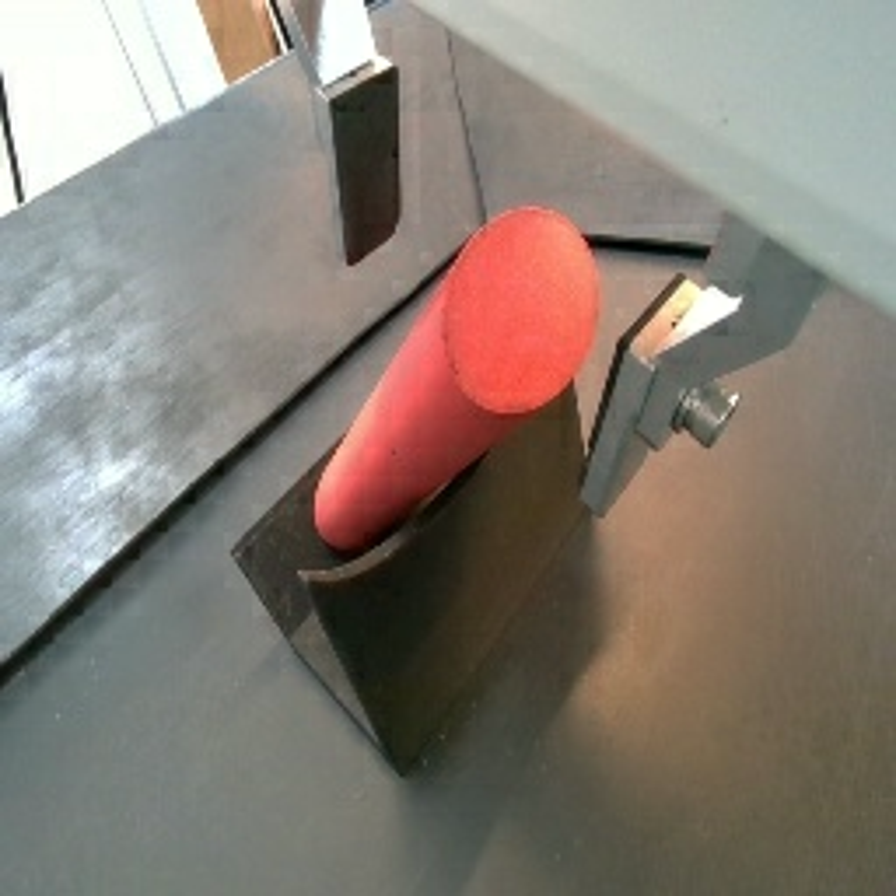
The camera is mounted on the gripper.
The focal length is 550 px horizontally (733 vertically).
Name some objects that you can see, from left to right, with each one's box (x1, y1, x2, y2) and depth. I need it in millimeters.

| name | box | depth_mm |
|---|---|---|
| black holder block | [234, 388, 584, 774] | 176 |
| red cylinder | [315, 206, 598, 550] | 129 |

